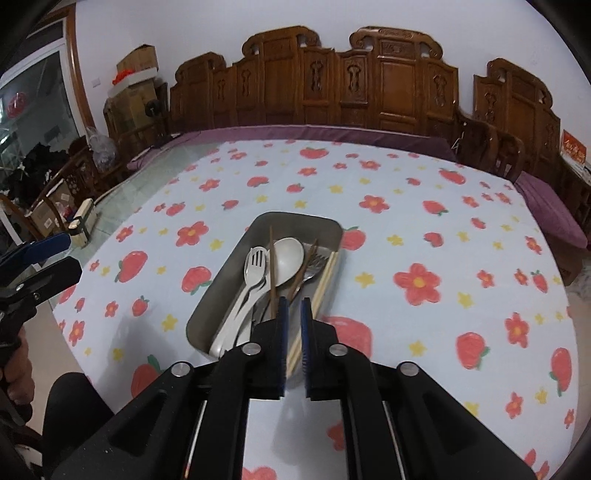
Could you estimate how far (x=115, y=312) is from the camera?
276mm

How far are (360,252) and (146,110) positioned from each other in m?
1.891

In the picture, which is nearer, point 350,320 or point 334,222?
point 350,320

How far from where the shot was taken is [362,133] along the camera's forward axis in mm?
1002

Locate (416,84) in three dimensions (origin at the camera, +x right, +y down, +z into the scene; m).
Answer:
(0.647, -0.875, 0.836)

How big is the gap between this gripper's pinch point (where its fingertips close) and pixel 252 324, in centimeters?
13.6

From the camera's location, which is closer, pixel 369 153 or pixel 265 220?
pixel 265 220

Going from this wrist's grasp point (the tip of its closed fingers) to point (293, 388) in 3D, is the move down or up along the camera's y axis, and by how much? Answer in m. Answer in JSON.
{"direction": "down", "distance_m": 0.104}

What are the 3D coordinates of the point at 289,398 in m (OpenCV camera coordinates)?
(-0.005, 0.149, 0.191)

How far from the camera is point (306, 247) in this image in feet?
1.069

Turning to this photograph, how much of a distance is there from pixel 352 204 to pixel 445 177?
29.1 centimetres

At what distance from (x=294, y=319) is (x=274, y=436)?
136mm

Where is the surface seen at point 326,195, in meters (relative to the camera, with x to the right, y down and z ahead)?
(0.062, -0.103, 0.427)

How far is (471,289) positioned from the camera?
0.244 metres

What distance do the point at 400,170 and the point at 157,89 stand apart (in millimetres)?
2179

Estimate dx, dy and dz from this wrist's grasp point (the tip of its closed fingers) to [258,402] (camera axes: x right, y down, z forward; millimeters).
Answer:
(-37, 118, 60)

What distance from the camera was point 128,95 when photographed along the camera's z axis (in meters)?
1.133

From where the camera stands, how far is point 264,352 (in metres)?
0.079

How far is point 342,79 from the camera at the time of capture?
0.986m

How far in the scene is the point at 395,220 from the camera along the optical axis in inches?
14.08

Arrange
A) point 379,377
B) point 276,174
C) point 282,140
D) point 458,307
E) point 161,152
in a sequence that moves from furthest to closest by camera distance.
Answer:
point 161,152 → point 282,140 → point 276,174 → point 458,307 → point 379,377

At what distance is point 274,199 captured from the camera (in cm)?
43.6

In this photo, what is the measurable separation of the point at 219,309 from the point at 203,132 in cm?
161.4

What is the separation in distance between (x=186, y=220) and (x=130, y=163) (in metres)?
1.380

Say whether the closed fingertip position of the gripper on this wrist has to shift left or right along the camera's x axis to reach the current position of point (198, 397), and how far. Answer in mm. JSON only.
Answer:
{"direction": "left", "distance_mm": 34}

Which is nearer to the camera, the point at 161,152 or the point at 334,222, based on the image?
the point at 334,222

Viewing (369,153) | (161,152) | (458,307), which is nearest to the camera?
(458,307)
